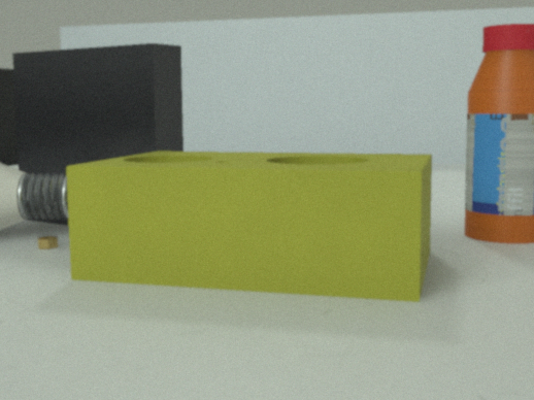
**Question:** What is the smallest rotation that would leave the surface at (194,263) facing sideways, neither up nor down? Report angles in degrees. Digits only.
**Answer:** 0

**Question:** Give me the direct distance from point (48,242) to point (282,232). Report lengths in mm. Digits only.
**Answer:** 149

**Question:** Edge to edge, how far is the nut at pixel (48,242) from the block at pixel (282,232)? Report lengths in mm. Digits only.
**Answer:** 42

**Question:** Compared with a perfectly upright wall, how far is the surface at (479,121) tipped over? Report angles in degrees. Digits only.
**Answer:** 0

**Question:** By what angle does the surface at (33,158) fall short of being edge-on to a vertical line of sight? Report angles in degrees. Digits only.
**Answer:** 0

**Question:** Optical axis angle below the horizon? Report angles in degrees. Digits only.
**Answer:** 8

